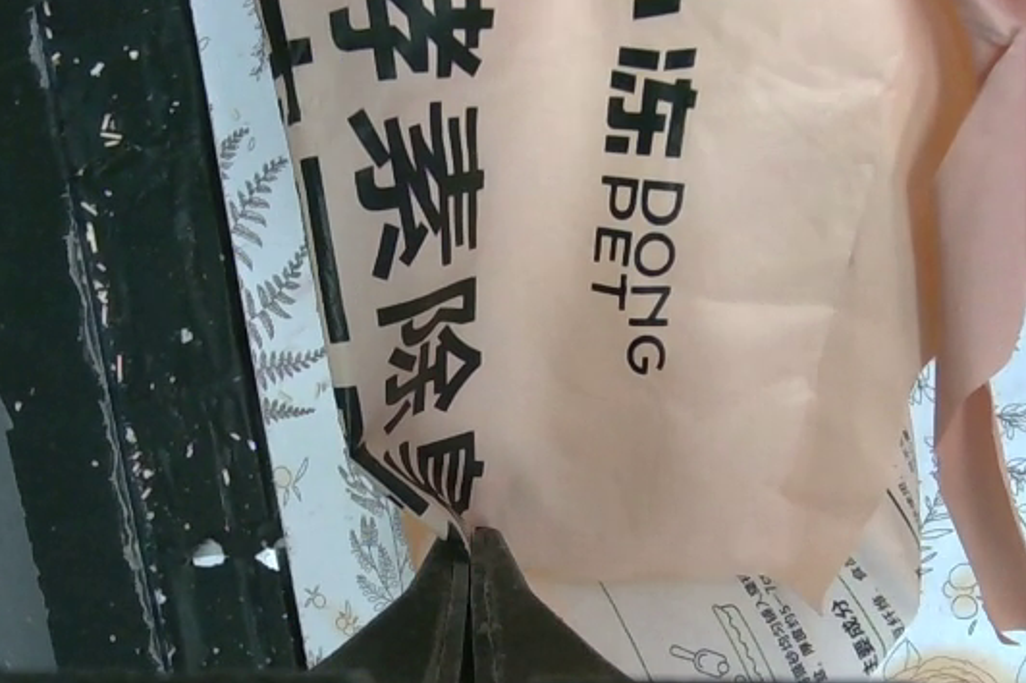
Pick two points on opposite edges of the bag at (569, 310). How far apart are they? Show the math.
Actual size ≈ 11.2 cm
Edge pixels: (323, 310), (1023, 310)
Size in the image = 1023 − 323 = 700 px
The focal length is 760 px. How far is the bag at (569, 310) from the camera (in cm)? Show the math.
Distance from the camera = focal length × actual size ÷ size in the image = 760 × 11.2 ÷ 700 = 12.2 cm
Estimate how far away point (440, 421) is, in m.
0.13
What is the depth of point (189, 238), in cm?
30.2
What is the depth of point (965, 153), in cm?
11.3
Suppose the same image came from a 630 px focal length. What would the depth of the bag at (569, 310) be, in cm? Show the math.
Distance from the camera = focal length × actual size ÷ size in the image = 630 × 11.2 ÷ 700 = 10.1 cm
